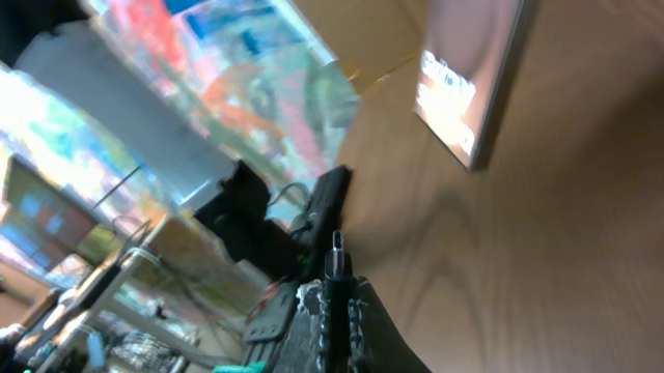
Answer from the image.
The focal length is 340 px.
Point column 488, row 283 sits 26.8 cm from the camera.
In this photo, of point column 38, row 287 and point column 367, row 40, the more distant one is point column 38, row 287.
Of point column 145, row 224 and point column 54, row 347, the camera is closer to point column 54, row 347.
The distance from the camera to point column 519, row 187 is 31.5 cm.
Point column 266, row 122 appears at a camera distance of 108.1 cm.
